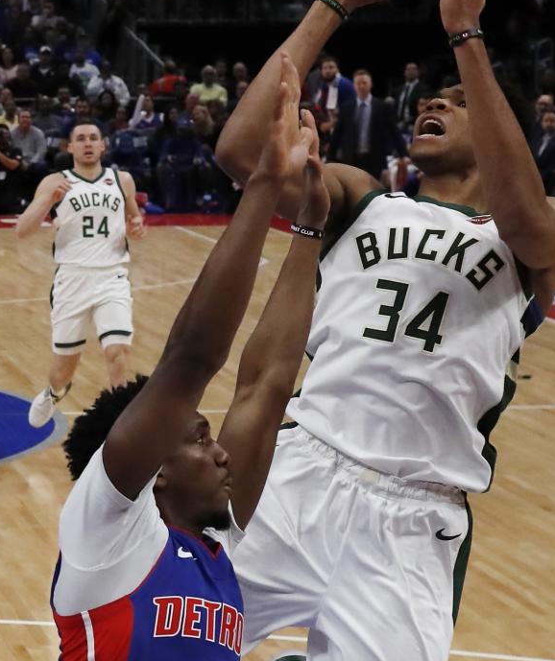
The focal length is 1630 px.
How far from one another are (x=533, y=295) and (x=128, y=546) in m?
1.72

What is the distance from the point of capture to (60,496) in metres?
8.69

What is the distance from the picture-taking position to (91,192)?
10135 mm

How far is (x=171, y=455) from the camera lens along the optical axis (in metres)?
3.29

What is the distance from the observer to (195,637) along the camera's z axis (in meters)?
3.26

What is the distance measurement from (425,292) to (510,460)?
5432 millimetres

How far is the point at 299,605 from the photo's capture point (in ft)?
14.1

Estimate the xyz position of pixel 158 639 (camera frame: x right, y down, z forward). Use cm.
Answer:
(-23, 60, 320)

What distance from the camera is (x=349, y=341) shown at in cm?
436

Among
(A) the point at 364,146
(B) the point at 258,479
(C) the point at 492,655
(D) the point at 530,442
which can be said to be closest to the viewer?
(B) the point at 258,479

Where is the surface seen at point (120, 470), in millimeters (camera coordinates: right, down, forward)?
(-280, 250, 2928)

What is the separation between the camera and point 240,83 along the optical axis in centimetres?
2225

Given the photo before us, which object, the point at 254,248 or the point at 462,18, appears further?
the point at 462,18

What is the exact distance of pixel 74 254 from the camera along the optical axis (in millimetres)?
9953

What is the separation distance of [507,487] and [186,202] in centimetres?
1388

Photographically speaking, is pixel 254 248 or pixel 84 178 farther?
pixel 84 178

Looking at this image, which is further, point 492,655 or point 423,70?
point 423,70

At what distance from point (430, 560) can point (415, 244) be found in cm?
84

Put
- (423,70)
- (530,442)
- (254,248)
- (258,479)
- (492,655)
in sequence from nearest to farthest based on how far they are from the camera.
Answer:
1. (254,248)
2. (258,479)
3. (492,655)
4. (530,442)
5. (423,70)

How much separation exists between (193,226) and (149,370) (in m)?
9.56

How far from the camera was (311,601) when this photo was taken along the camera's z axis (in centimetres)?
429

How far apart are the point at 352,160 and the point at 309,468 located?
13439 millimetres

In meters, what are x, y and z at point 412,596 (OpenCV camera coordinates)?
(0.35, 0.69, 4.22)
